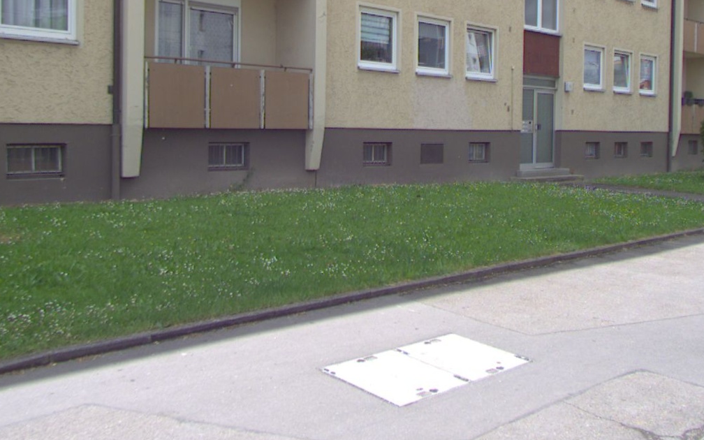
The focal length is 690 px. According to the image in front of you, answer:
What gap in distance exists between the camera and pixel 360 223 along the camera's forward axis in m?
8.55

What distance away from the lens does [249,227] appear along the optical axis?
7.82m

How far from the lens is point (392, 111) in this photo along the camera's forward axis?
47.7 feet

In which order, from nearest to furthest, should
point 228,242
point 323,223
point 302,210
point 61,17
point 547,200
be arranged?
point 228,242
point 323,223
point 302,210
point 61,17
point 547,200

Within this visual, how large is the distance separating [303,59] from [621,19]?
12.3m

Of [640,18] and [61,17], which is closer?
[61,17]

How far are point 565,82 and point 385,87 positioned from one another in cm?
709

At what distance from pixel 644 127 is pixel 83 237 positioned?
19687 mm

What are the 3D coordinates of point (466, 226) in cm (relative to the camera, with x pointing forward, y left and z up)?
(881, -141, -7)

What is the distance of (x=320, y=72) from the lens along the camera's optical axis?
41.8 ft

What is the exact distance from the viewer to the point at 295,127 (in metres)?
12.8

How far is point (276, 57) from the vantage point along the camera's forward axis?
533 inches

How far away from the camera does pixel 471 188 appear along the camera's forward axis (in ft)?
43.0

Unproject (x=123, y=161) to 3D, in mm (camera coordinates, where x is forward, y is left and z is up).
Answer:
(10466, 3525, 856)

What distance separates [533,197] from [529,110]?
22.2 feet

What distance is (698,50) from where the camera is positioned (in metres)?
25.9

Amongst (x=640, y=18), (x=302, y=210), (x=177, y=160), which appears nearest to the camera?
(x=302, y=210)

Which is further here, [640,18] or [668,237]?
[640,18]

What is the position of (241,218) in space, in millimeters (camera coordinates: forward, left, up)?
(8245, 1323, 18)

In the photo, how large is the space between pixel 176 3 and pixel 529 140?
400 inches

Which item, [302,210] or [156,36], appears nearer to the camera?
[302,210]

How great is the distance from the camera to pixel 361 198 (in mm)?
10745

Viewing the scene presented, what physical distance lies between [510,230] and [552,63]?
1124 centimetres
